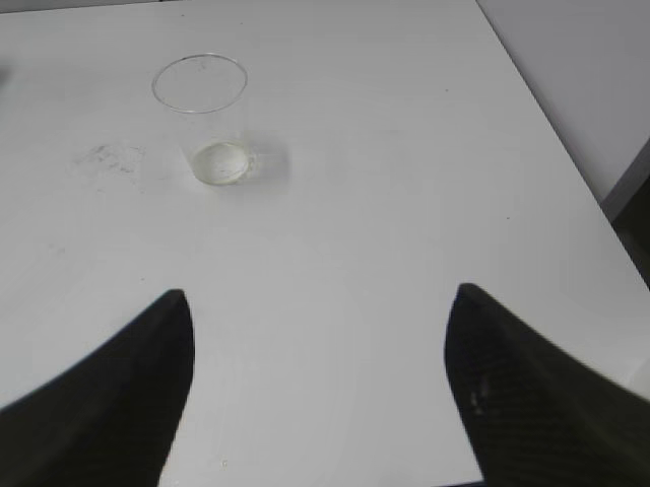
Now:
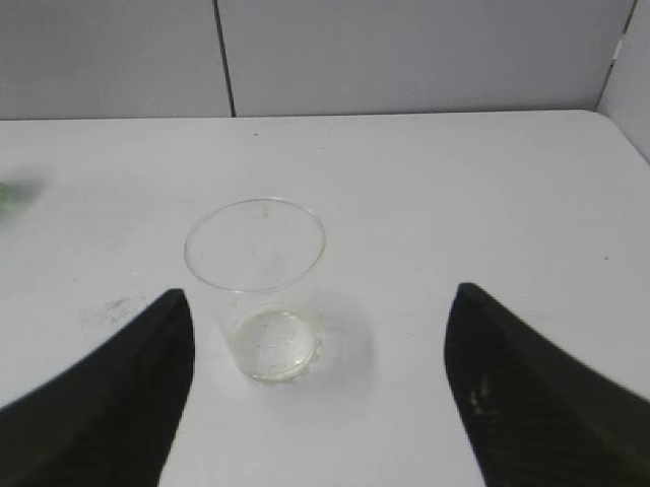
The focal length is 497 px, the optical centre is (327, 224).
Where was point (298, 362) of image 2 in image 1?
[239, 170]
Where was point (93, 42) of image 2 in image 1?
out of view
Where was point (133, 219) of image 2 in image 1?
[94, 90]
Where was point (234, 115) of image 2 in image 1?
[161, 1]
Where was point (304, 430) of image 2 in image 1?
[247, 208]
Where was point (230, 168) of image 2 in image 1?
[166, 46]
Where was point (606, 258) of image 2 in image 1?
[448, 91]
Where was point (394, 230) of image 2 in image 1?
[301, 84]
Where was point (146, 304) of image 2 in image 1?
[122, 147]
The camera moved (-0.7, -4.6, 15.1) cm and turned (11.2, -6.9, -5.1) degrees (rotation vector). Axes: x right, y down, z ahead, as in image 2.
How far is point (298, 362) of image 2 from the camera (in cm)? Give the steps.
Match in image 1: (239, 170)
Lens distortion: small
With the camera's turn undone = (239, 170) rotated by (-11.2, 6.9, 5.1) degrees = (301, 263)
Parallax in y = 263 - 362 = -99 px
Pixels from centre = 263 - 224 = 39 px
Depth = (focal length * move down - pixels from centre * move ahead) / parallax = (497 * (-4.6) - 39 * 15.1) / (-99) = (-2286.2 - 588.9) / (-99) = -2875.1 / (-99) = 29.0 cm
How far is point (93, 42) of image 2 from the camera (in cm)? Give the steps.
Match in image 1: out of view, so can't triangulate
Depth by eye ≈ 49.4 cm
